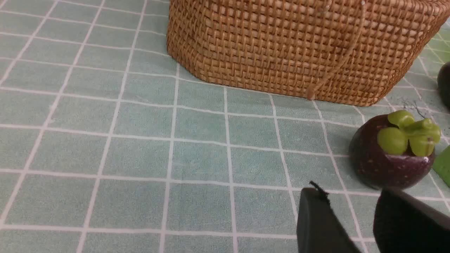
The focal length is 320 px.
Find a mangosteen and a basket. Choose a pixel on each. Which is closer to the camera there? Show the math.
Mangosteen: pixel (387, 165), depth ≈ 24.8 cm
Basket: pixel (281, 53), depth ≈ 29.5 cm
Compare the depths: 24.8 < 29.5
Answer: mangosteen
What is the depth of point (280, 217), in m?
0.239
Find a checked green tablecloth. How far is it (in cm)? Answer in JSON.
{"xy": [140, 158], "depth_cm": 24.6}
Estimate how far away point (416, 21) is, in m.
0.264
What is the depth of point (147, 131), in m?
0.266
